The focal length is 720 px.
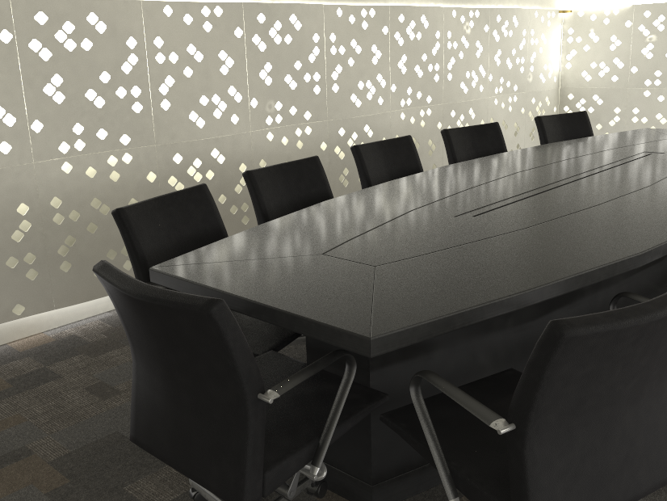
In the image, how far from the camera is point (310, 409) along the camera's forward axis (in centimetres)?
163

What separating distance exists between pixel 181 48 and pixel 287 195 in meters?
1.15

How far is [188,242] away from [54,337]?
122 cm

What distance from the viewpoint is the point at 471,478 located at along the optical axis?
1.37m

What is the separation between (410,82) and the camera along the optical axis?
4746 mm

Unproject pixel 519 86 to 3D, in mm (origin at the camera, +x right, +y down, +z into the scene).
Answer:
(1507, -1324, 5804)

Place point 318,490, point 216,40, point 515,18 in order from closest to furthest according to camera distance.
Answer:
point 318,490, point 216,40, point 515,18

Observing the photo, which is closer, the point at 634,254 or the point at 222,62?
the point at 634,254

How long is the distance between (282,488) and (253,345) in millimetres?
491

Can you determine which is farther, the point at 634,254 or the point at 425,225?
the point at 425,225

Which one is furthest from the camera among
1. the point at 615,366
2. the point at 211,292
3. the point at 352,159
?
the point at 352,159

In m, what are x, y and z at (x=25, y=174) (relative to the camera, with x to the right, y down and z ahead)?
(-1.27, -0.31, 2.94)

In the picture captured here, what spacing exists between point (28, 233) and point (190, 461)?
1864 mm

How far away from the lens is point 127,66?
327cm

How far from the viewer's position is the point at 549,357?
3.74 feet

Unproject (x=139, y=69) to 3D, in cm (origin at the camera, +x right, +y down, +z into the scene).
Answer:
(-89, -82, 325)

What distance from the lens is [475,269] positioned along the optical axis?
1709 mm

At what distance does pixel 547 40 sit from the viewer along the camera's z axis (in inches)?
236

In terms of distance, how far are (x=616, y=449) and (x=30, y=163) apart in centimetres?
251

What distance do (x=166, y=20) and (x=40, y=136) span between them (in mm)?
823

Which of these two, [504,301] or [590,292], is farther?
[590,292]

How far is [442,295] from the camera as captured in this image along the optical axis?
1542mm

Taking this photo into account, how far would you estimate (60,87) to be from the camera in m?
2.99
